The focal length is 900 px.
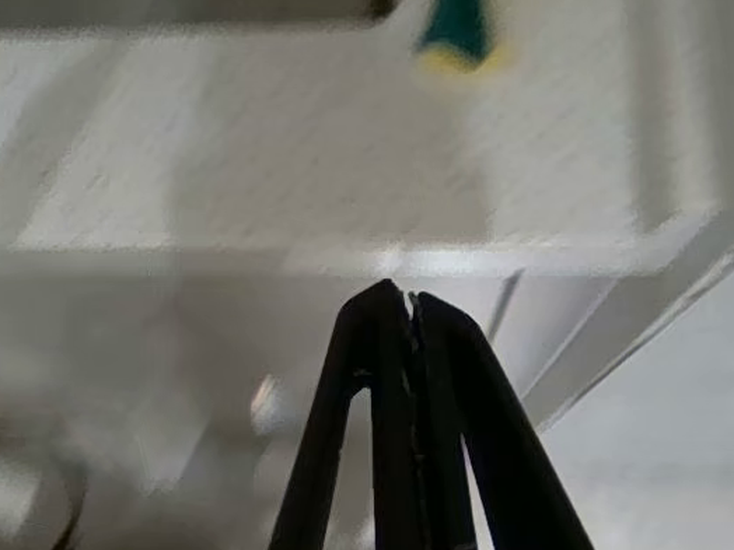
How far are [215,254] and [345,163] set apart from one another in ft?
0.23

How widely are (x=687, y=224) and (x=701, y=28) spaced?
0.270 ft

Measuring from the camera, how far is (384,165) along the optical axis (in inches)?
15.80

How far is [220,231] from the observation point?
1.286ft

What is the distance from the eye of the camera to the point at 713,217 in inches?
14.79

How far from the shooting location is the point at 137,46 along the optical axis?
420 millimetres

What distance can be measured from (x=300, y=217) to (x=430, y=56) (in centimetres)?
9.6

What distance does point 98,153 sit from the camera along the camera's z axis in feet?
1.32

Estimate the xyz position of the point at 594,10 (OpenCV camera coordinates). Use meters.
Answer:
(0.101, -0.118, 0.425)

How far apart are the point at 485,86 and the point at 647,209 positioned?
90 mm

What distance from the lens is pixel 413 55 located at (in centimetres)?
41.9

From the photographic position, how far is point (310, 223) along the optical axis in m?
0.39

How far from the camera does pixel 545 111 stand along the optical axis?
40.9 centimetres

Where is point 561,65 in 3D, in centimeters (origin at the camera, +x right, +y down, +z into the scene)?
(8.5, -9.2, 41.6)

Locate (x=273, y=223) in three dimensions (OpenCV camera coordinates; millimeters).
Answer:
(-42, -22, 393)

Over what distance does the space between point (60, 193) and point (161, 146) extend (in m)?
0.05

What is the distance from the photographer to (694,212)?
1.242ft

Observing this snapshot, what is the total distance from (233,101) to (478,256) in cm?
13.0
